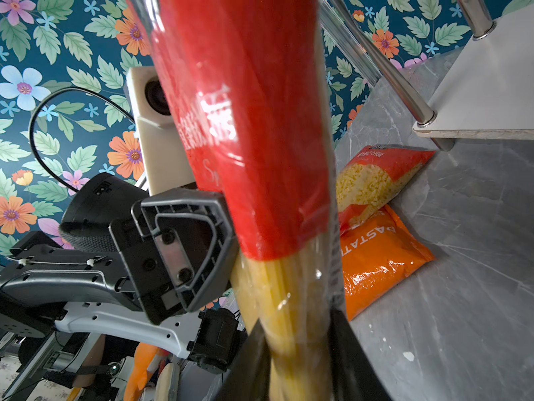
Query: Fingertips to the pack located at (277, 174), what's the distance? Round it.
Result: 0.06m.
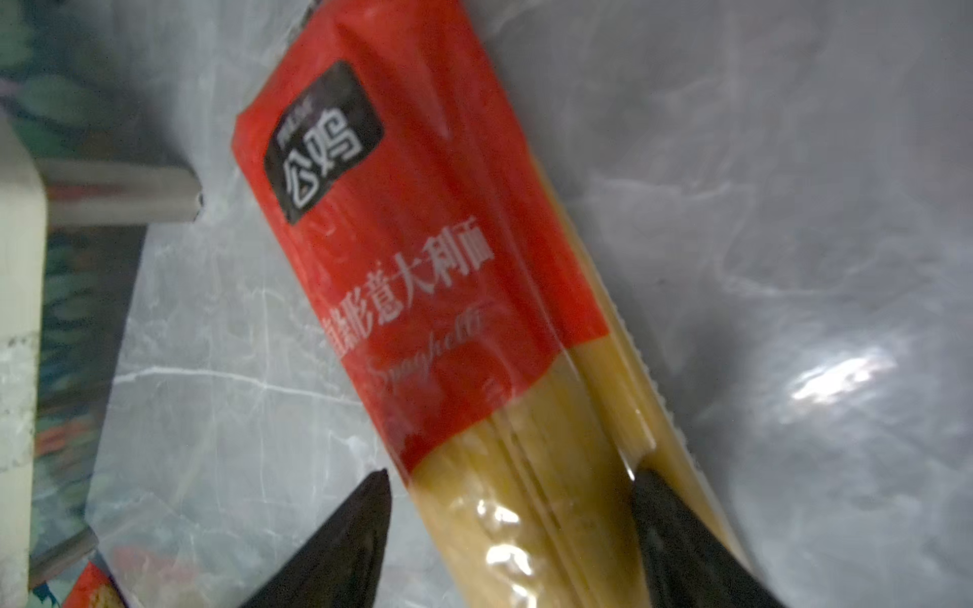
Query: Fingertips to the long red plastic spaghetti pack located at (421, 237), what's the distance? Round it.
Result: 0.07m.
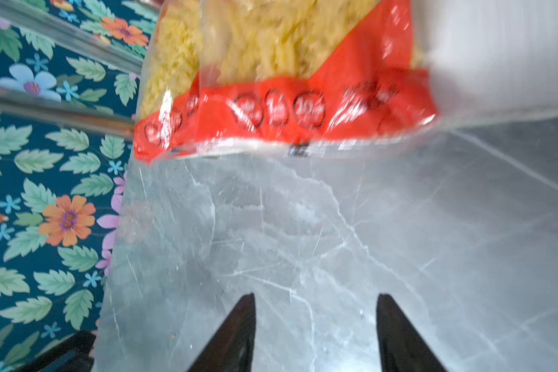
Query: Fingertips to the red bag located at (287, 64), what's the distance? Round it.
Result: 0.12m.
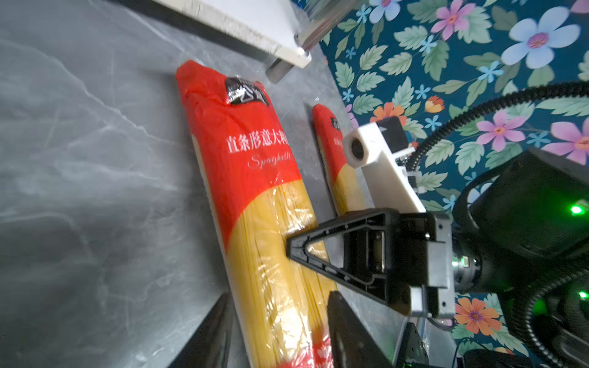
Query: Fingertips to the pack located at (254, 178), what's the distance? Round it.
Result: 0.08m.
